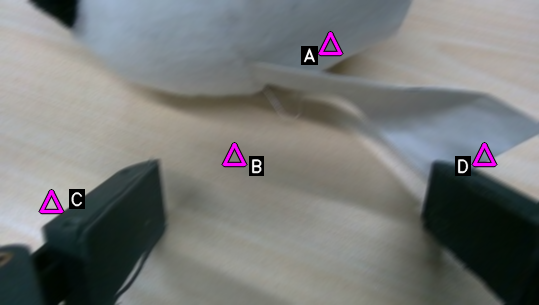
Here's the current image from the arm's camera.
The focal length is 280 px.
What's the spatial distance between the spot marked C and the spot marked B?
~6.9 cm.
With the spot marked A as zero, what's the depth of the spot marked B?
~2.7 cm.
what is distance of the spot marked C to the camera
~10.1 cm.
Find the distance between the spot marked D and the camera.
~9.3 cm.
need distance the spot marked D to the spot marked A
~6.5 cm.
